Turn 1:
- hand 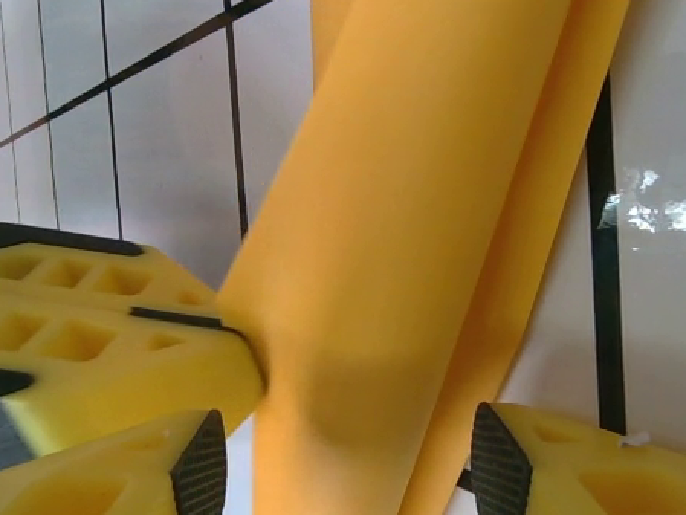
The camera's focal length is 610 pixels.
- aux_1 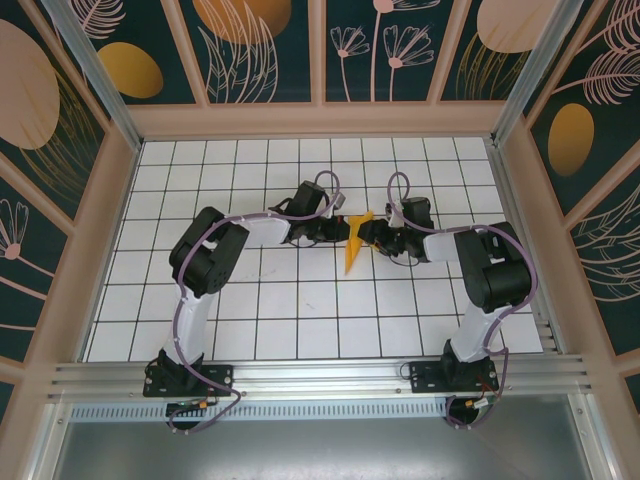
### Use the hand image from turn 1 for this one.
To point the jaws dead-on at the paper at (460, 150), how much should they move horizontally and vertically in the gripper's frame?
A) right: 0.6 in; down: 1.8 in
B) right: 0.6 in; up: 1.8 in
B

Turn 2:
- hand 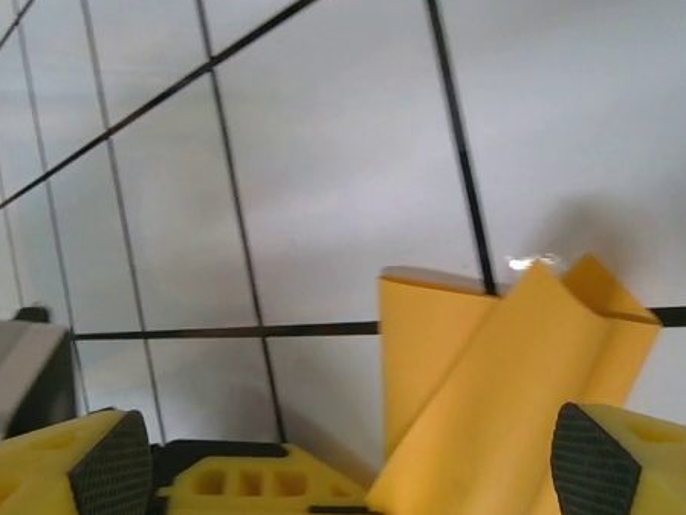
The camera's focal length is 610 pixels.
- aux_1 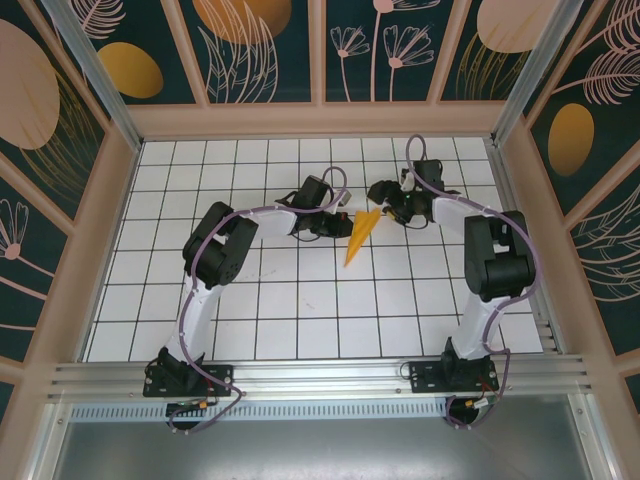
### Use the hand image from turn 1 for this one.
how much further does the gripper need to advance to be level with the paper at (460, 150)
0.3 in.

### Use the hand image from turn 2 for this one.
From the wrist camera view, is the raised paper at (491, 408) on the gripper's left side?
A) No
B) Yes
A

